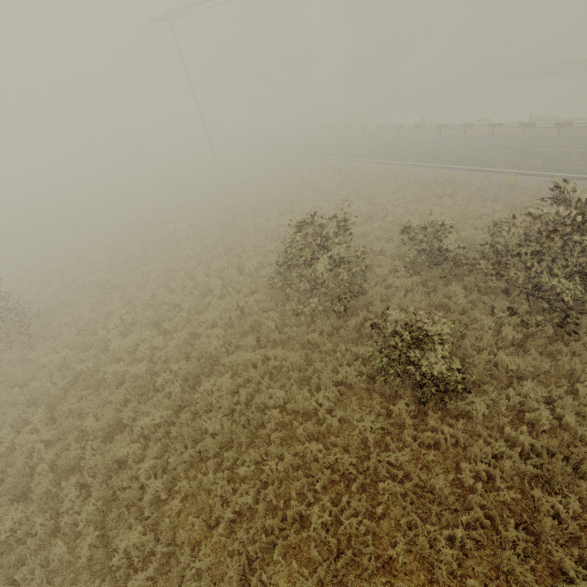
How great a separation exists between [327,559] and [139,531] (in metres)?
3.78

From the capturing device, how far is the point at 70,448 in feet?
26.2

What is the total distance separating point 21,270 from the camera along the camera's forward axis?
1812 centimetres

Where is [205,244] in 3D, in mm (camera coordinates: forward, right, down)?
(16062, -4794, -2685)

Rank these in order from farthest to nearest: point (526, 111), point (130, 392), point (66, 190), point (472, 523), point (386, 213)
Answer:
point (66, 190)
point (526, 111)
point (386, 213)
point (130, 392)
point (472, 523)

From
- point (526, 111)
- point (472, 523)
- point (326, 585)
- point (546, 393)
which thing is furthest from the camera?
point (526, 111)

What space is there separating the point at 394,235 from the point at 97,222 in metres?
21.7

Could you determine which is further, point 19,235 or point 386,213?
point 19,235

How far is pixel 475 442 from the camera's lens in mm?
6340

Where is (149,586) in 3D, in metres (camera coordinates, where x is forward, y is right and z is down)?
(5.29, -2.60, 5.28)

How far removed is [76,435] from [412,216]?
14.9m

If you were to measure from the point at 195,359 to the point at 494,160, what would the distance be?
66.4ft

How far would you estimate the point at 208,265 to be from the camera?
1392cm

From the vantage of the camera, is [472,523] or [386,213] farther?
[386,213]

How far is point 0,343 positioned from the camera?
37.3ft

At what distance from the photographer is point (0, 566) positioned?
565cm

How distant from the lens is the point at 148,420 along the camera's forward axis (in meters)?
7.76

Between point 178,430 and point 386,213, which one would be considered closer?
point 178,430

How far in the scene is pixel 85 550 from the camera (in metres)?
5.57
